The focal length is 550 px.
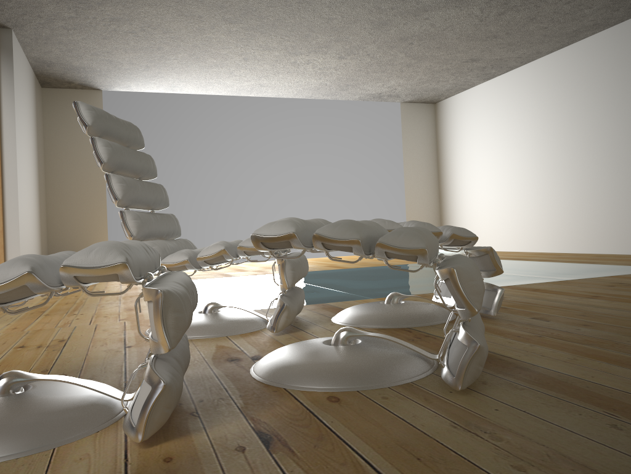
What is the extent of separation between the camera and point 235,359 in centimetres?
175

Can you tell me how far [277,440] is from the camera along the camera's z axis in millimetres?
1044

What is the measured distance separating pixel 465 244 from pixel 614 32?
490 centimetres

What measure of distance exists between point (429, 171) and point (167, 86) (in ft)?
14.4

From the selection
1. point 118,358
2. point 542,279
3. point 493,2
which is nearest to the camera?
point 118,358

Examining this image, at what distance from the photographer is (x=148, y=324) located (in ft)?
8.36

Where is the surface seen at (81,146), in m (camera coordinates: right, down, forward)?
(-3.12, -0.99, 7.29)

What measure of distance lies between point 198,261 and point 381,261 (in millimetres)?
4738

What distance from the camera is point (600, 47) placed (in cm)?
603

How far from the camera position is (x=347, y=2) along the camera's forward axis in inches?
194

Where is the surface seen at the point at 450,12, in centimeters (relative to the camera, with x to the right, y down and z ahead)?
(130, -201, 526)

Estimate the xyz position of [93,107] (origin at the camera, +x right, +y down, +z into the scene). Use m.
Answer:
(-0.92, -0.46, 2.25)

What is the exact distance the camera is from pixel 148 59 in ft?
20.4

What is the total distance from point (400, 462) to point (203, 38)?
542cm

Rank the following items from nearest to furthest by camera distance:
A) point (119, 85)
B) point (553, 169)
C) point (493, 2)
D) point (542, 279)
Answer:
point (542, 279) → point (493, 2) → point (553, 169) → point (119, 85)

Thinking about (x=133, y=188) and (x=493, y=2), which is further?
(x=493, y=2)

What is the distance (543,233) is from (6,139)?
615 centimetres

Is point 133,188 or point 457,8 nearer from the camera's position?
point 133,188

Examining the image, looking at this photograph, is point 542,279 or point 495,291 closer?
point 495,291

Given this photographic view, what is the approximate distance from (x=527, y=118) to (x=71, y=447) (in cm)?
711

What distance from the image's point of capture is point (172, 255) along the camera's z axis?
2170 mm

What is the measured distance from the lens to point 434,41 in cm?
609

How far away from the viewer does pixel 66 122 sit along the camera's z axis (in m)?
7.23
